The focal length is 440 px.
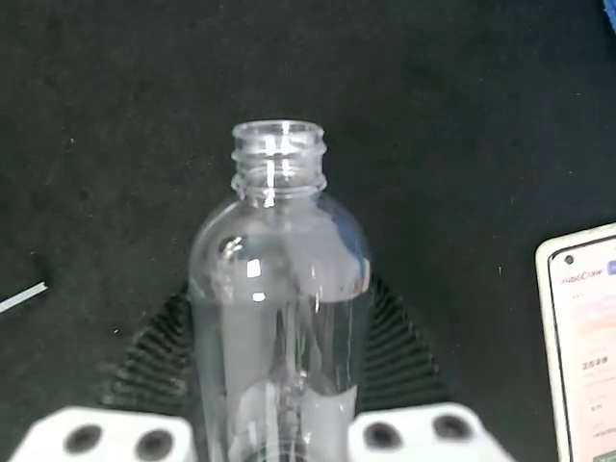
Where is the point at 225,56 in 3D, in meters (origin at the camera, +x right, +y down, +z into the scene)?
(-0.031, -0.070, 0.180)

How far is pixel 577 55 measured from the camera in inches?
7.97

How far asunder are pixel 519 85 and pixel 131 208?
0.590 feet

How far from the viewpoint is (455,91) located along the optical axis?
0.196 m

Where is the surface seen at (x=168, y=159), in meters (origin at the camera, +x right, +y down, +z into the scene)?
(-0.055, -0.028, 0.182)

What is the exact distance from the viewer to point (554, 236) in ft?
0.704

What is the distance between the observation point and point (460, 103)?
197 millimetres

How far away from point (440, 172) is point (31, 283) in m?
0.182

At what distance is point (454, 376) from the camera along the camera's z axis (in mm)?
215

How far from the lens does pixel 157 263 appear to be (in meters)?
0.187

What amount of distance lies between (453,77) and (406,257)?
0.083 metres

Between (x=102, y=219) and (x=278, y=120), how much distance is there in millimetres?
84

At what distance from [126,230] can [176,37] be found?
3.20 inches

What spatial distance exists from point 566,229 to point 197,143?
0.180 meters

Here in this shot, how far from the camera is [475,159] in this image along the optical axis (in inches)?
7.95

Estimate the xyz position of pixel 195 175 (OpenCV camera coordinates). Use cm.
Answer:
(-4.5, -2.2, 18.4)

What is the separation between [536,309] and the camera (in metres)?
0.218

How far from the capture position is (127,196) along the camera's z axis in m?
0.181
